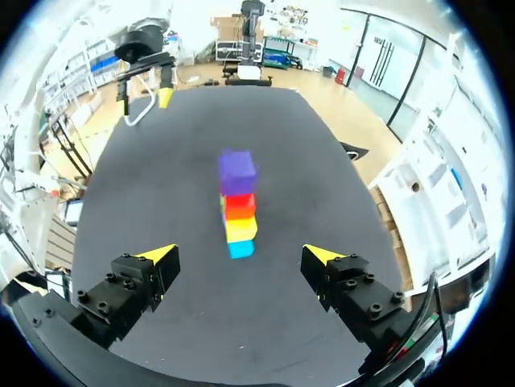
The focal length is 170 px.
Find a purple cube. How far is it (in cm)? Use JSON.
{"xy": [236, 171], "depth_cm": 14.6}
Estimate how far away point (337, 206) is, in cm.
30.2
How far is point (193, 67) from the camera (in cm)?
279.9
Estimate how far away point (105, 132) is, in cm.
155.0
